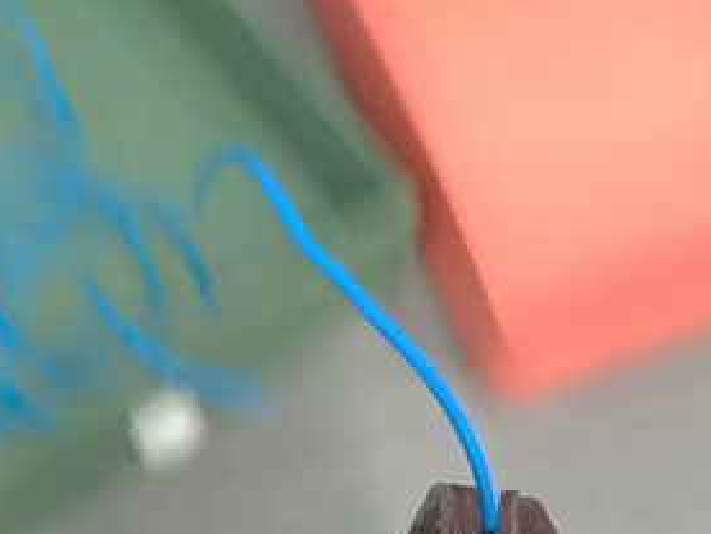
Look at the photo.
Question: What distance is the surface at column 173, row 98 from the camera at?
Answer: 14.4 inches

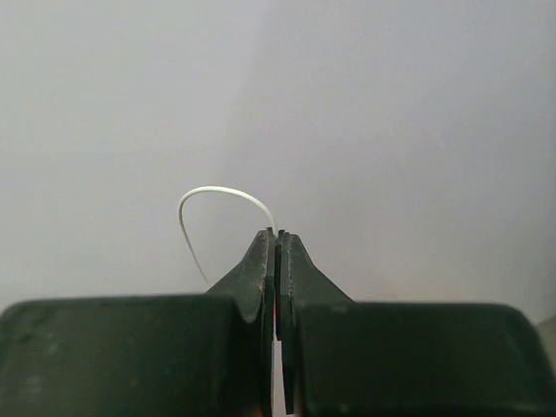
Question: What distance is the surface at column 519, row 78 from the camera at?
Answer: 15.9 inches

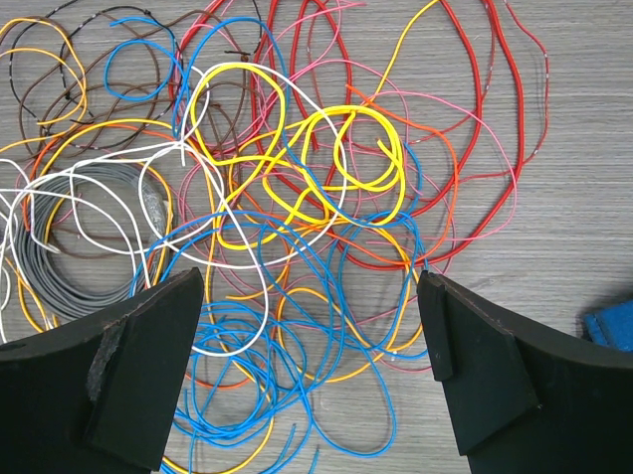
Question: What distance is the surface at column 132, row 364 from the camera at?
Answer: 3.8 inches

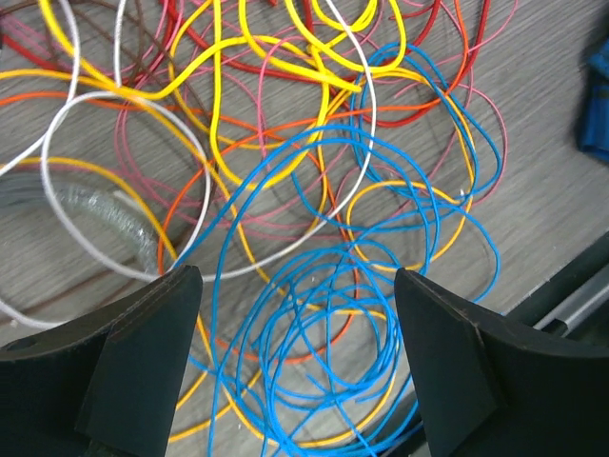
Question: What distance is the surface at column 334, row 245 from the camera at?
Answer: 8.3 inches

